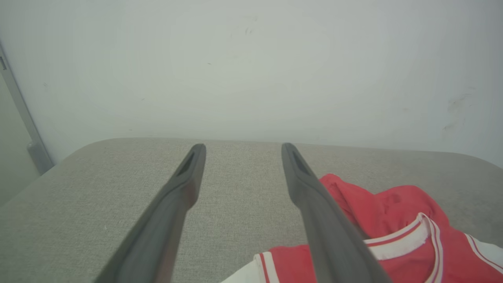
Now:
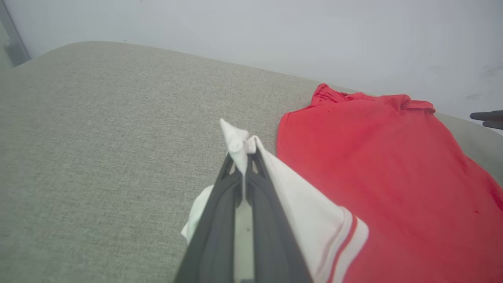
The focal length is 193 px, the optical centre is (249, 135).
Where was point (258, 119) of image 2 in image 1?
[242, 199]
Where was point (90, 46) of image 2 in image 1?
[102, 149]
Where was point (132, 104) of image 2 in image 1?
[138, 204]
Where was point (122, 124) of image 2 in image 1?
[131, 225]
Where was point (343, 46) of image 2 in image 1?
[316, 107]
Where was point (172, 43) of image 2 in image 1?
[171, 127]
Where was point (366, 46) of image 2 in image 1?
[336, 104]
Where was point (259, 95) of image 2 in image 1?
[243, 174]
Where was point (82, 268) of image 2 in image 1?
out of view
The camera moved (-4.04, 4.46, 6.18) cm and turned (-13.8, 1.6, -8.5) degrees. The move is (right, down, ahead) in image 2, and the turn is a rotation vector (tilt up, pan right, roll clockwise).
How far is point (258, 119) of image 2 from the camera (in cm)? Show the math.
In image 1: (242, 199)
Lens distortion: small
With the camera's turn undone = (242, 199) rotated by (13.8, -1.6, 8.5) degrees = (231, 149)
Shift in y = 149 - 119 = 30 px
Pixels from centre = 149 - 135 = 14 px
Depth = (focal length * move down - pixels from centre * move ahead) / shift = (193 * 4.46 - 14 * 6.18) / 30 = (860.78 - 86.52) / 30 = 774.26 / 30 = 25.8 cm
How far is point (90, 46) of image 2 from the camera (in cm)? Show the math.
In image 1: (102, 149)
Lens distortion: too large to triangulate
Depth ~ 33.9 cm
